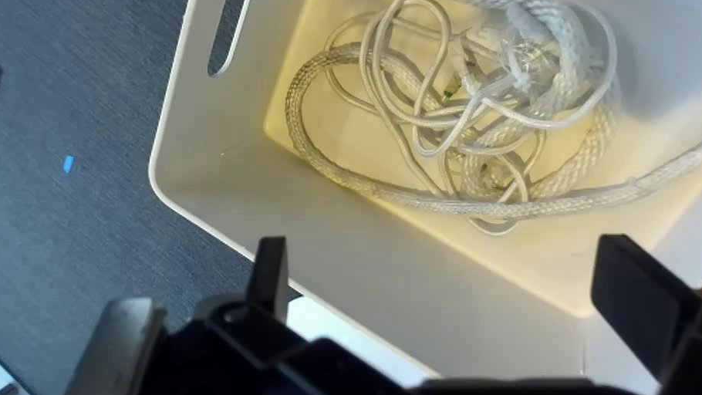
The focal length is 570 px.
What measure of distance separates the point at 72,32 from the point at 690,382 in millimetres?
1888

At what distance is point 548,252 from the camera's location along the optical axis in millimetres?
498

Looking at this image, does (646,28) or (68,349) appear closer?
(646,28)

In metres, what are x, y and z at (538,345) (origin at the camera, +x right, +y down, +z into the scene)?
(0.157, 0.124, 0.478)

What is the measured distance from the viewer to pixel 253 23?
451 millimetres

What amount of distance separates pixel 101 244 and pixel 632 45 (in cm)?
189.2

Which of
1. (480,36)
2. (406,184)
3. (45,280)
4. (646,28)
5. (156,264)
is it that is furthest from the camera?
(45,280)

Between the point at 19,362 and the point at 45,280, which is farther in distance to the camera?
the point at 19,362

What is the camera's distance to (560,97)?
435mm

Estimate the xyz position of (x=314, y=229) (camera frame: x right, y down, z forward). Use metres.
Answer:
(-0.032, 0.028, 0.492)

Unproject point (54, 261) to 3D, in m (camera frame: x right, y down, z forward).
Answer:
(-1.107, 0.241, 2.097)

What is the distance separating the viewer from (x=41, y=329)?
7.509ft

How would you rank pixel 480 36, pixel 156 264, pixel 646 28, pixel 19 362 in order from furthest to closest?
pixel 19 362 → pixel 156 264 → pixel 480 36 → pixel 646 28

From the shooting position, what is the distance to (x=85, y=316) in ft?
7.00

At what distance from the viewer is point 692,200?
0.43 metres

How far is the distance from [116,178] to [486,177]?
157.6 cm

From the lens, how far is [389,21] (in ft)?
1.53

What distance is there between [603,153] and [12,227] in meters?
2.24

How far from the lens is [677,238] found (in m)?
0.43

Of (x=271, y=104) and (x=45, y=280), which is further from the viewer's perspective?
(x=45, y=280)

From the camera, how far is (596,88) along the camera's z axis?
43.1 centimetres

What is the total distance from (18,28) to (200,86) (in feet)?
5.49

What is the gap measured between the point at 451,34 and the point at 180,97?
0.731 feet
